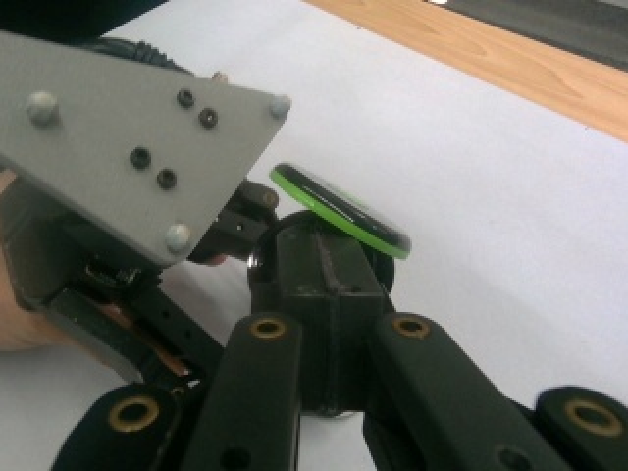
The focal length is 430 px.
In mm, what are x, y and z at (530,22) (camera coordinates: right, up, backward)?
(683, 675, -1411)

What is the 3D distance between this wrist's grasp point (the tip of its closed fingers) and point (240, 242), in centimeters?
6.0

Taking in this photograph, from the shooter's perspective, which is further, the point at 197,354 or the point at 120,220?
the point at 197,354

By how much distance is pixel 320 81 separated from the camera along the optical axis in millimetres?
334

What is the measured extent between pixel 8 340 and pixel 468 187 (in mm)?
248

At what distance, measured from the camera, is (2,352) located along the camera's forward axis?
0.218 metres

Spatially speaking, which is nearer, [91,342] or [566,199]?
[91,342]

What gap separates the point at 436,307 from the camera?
22.2cm

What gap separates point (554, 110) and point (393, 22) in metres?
0.170

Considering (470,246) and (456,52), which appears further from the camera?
(456,52)

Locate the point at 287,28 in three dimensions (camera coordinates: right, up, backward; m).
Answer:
(-0.024, 0.186, -0.381)

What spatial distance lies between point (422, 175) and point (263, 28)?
0.720 ft

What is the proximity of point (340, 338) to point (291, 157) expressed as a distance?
225 millimetres

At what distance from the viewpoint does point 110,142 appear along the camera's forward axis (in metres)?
0.086

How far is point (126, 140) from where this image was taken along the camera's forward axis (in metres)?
0.088

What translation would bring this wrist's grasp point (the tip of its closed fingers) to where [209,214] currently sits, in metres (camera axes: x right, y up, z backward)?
(-0.022, 0.011, 0.016)

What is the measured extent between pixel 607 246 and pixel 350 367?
0.707 ft

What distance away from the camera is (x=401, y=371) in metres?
0.062

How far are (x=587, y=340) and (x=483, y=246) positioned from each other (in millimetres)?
64

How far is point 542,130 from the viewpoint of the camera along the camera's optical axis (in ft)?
0.939

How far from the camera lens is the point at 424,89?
31.9 cm

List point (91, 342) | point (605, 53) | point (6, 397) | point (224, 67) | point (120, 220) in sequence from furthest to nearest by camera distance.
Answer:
point (605, 53) > point (224, 67) > point (6, 397) > point (91, 342) > point (120, 220)

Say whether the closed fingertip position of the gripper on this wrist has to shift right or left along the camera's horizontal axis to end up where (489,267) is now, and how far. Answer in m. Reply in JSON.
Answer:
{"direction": "right", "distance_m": 0.093}

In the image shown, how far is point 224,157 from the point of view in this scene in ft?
0.341

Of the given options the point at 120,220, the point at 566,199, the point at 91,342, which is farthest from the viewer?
the point at 566,199

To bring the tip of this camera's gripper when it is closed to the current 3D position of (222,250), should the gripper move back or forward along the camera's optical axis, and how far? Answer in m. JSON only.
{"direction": "forward", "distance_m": 0.059}

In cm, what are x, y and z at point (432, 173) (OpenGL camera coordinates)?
(7.3, 3.8, -27.3)
